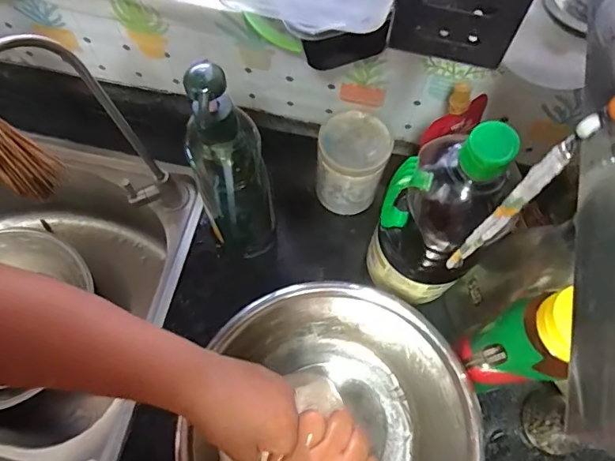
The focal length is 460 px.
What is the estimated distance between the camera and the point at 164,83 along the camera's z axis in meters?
0.60

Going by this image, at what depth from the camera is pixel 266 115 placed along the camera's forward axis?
0.61 m

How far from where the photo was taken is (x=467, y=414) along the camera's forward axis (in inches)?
16.57

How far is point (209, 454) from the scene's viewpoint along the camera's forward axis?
0.45 m

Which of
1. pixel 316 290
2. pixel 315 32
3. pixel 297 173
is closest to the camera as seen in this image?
pixel 315 32

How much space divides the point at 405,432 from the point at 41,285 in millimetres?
400

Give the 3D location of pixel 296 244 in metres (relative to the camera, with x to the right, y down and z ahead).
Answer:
(-0.014, 0.018, 0.593)

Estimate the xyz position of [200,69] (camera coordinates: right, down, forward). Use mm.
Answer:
(-81, -123, 351)

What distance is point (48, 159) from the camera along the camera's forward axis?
1.598 ft

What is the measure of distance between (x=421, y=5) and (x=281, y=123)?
44.1cm

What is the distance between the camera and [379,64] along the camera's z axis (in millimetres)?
484

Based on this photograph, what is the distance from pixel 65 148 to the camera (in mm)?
634

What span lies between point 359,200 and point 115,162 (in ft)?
1.15

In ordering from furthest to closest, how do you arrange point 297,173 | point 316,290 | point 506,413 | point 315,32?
point 297,173
point 506,413
point 316,290
point 315,32

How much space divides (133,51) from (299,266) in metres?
0.33

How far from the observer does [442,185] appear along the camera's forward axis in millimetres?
371

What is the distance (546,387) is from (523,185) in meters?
0.42

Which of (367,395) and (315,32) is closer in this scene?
(315,32)

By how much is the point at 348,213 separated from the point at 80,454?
421mm

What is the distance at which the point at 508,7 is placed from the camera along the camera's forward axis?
0.17 metres

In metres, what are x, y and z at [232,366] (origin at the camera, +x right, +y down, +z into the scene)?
(-0.061, 0.112, 0.378)

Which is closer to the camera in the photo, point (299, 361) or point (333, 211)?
point (299, 361)

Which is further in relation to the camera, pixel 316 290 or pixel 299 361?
pixel 299 361
